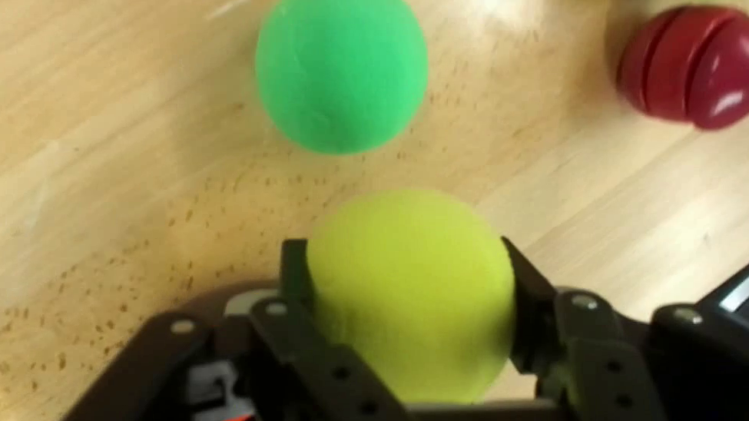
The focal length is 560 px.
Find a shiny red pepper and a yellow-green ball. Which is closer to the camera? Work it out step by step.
Shiny red pepper: pixel (700, 75), depth: about 23.8 cm
Yellow-green ball: pixel (406, 254), depth: about 13.8 cm
Comparison: 13.8 < 23.8
Answer: yellow-green ball
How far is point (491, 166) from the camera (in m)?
0.273
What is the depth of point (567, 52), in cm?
26.3
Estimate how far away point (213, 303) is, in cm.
25.0
